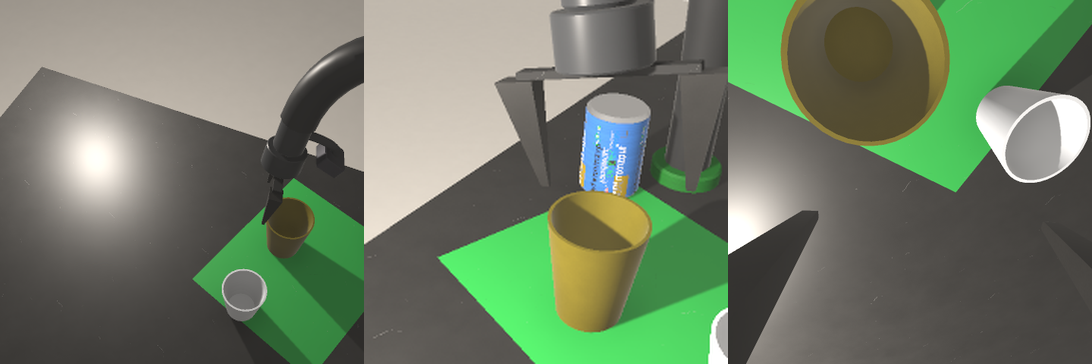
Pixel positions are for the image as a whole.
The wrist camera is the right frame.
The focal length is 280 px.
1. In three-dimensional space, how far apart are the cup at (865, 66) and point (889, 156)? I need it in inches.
3.7 in
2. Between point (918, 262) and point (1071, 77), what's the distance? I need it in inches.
11.6 in
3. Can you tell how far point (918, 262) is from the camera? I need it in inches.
15.5 in
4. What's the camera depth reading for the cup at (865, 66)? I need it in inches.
9.3 in
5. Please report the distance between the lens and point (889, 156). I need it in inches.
11.5 in
